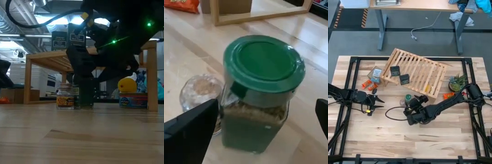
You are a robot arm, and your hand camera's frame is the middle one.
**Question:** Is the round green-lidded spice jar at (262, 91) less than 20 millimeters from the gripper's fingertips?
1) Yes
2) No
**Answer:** 2)

